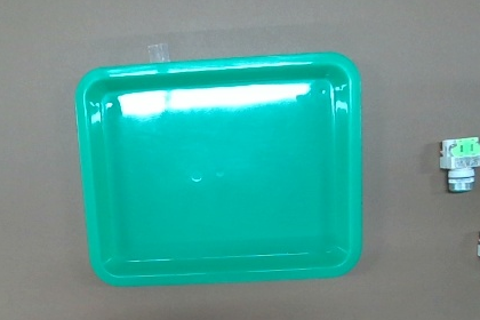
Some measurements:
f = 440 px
### Ignore everything else; how wide is the green tray? Use a full sentence.
The breadth of the green tray is about 32.9cm.

